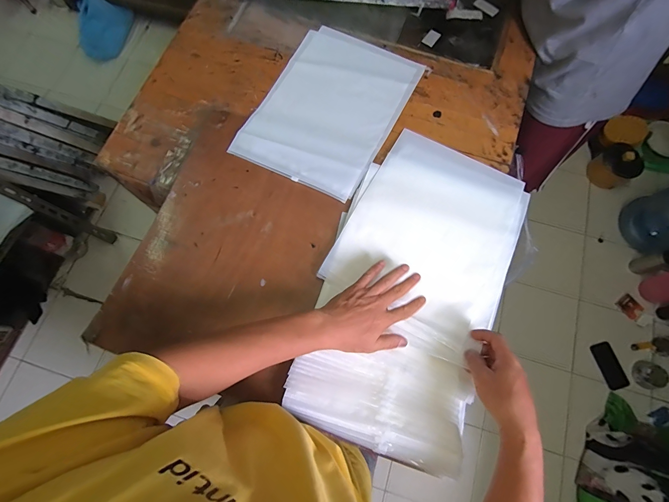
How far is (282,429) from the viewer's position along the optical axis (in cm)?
36.0

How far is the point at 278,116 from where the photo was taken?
2.032ft

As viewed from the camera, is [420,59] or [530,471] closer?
[530,471]

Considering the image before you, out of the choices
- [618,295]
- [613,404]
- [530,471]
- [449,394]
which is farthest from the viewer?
[618,295]

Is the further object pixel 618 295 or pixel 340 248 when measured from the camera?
pixel 618 295

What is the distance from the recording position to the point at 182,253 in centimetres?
55.2

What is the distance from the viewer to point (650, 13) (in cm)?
54.6

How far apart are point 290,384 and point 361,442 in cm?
12.4

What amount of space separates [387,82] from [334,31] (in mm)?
176

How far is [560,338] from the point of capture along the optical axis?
4.488ft

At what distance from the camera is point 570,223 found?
149.7 cm

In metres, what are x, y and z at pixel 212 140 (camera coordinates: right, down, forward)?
(-0.235, -0.213, 0.617)

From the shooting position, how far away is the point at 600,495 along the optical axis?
3.685 ft

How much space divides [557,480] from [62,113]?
2.438 metres

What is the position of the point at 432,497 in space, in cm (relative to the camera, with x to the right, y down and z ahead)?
(33.0, 82.9, 107.4)

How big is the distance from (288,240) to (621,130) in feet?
5.968

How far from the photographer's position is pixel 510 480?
35.3 cm

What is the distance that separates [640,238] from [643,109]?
970mm

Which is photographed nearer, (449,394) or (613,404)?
(449,394)

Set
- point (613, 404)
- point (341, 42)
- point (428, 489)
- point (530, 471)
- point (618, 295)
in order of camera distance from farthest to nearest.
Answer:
point (618, 295)
point (613, 404)
point (428, 489)
point (341, 42)
point (530, 471)

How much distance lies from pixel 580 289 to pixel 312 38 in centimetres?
145.5

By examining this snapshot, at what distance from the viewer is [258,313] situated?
51.4 centimetres

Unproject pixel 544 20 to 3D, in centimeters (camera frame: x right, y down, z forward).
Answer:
(42.1, -46.3, 64.2)
